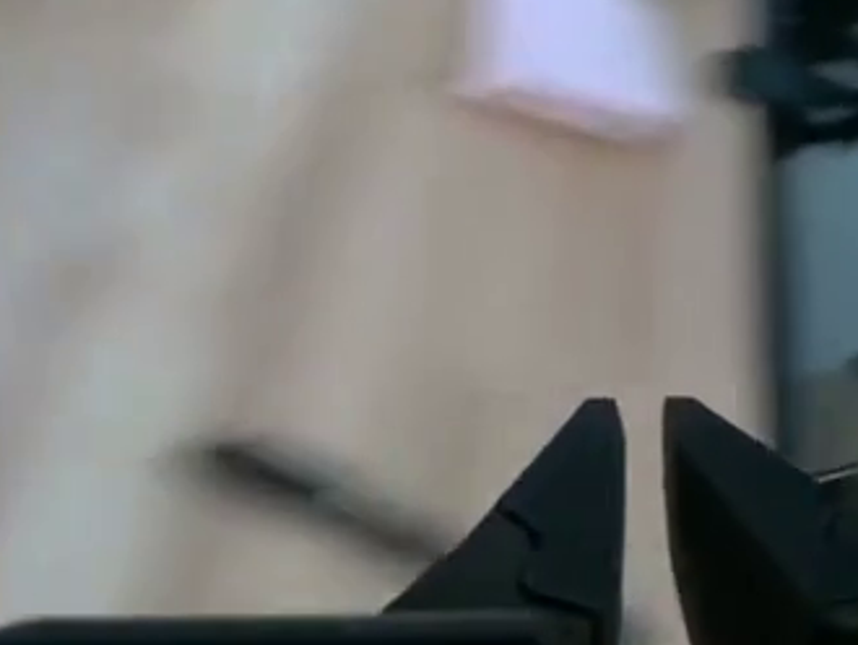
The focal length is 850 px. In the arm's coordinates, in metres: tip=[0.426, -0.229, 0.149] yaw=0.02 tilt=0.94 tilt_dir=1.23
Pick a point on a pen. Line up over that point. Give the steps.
Pen: pixel (302, 503)
Spot straight below the gripper: (357, 594)
Offset right in the picture: about -0.018 m
Offset up in the picture: about 0.023 m
Picture right, in the arm's axes = (cos(yaw), sin(yaw)) = (cos(0.02), sin(0.02)) = (1.000, 0.020)
Picture up, in the arm's axes = (-sin(yaw), cos(yaw)) = (-0.020, 1.000)
Move = offset right * picture right + offset up * picture up = -0.018 * (1.000, 0.020) + 0.023 * (-0.020, 1.000) = (-0.018, 0.023) m
Target = tip + move = (0.426, -0.229) + (-0.018, 0.023) = (0.408, -0.206) m
Length of the move = sqrt((-0.018)^2 + 0.023^2) = 0.029 m
Lined up already (within 0.02 m)? 0.029 >= 0.02, so no
